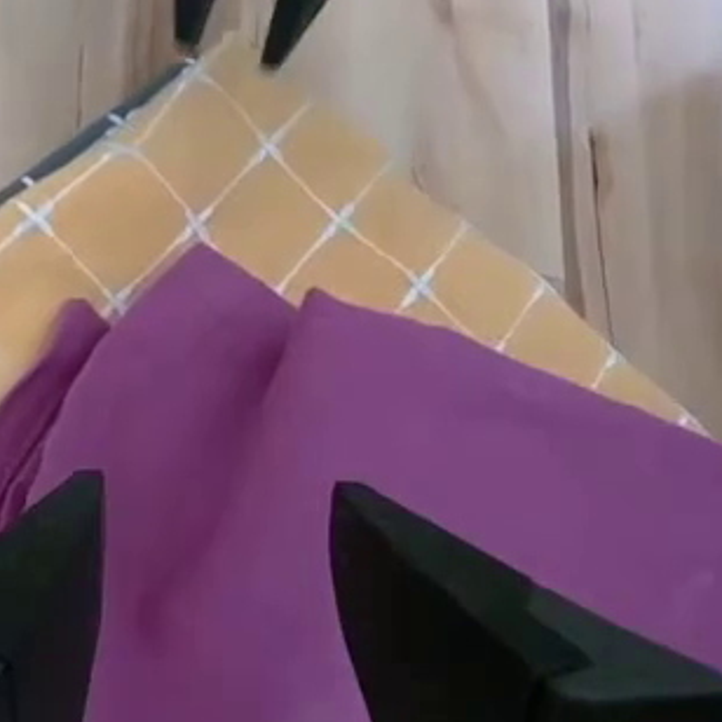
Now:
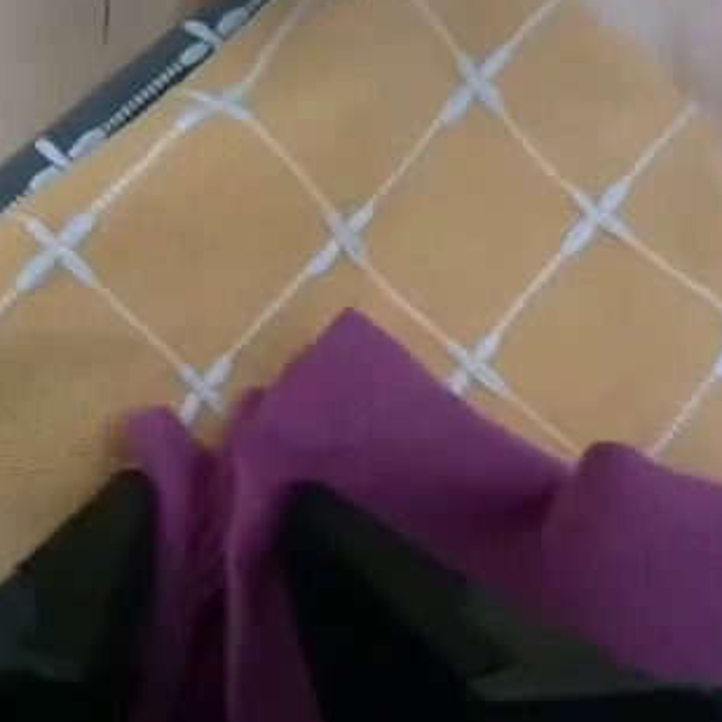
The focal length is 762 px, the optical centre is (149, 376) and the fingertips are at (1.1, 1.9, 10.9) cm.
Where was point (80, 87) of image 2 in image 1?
[47, 151]
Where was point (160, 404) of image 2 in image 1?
[81, 297]
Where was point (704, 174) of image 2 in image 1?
[397, 200]
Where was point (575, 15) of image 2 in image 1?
[323, 114]
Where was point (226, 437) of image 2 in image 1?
[120, 320]
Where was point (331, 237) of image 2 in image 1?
[188, 225]
